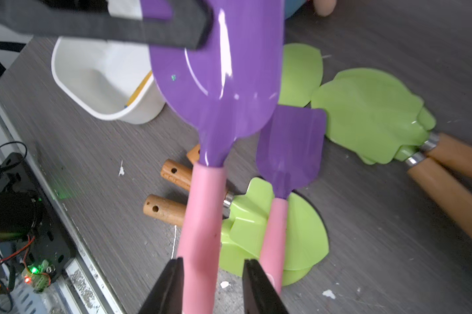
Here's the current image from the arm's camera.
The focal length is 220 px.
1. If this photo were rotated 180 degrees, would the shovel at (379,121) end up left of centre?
yes
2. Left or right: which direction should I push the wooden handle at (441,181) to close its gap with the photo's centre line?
left
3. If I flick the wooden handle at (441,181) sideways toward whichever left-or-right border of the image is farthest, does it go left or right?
left
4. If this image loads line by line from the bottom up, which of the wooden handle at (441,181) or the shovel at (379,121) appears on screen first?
the wooden handle
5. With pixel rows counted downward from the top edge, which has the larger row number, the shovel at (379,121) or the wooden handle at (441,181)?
the wooden handle
